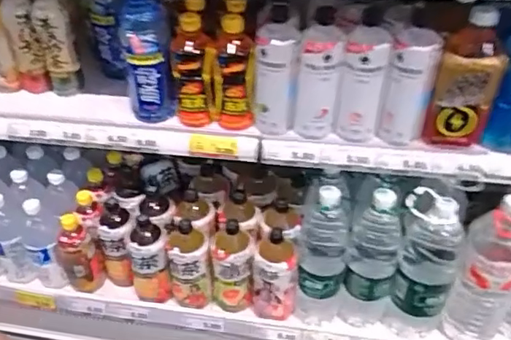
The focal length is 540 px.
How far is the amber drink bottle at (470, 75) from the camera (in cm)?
82.0
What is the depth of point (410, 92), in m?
0.82
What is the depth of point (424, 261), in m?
0.94
